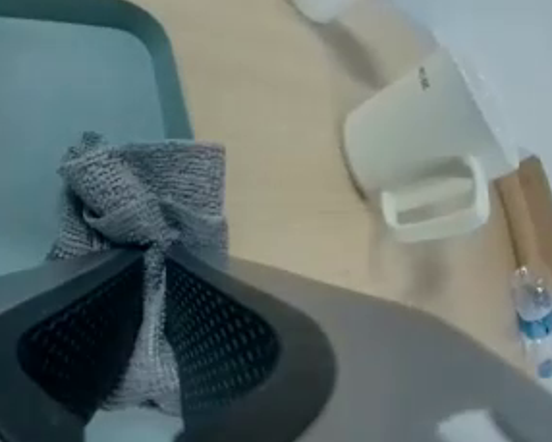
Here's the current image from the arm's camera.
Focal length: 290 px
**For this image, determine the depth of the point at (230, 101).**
16.8 cm.

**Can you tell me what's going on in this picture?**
A gripper with dark textured fingers is holding a grey cloth at the edge of a blue-green tray, with a cream mug nearby on a light wood-look surface.

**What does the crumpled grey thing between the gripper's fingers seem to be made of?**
It seems to be made of a knitted or woven textile.

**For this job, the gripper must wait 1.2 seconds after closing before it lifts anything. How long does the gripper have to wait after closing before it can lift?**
It has to wait 1.2 seconds.

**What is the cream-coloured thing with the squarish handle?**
Mug

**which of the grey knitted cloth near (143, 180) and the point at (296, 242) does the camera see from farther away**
The point at (296, 242).

